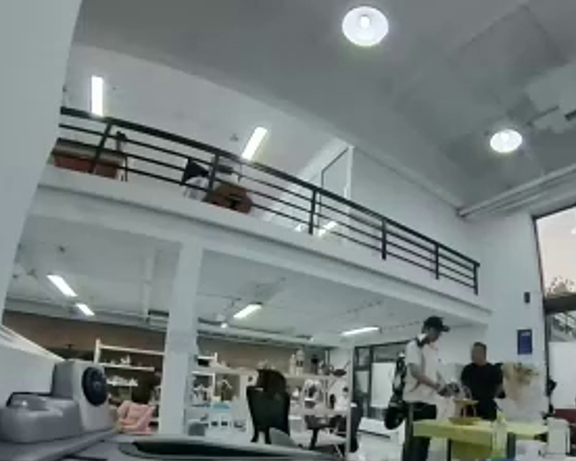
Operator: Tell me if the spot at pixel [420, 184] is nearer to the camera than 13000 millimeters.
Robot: Yes
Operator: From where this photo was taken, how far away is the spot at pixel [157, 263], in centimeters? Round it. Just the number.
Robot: 414
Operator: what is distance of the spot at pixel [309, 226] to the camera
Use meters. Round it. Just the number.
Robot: 4.50
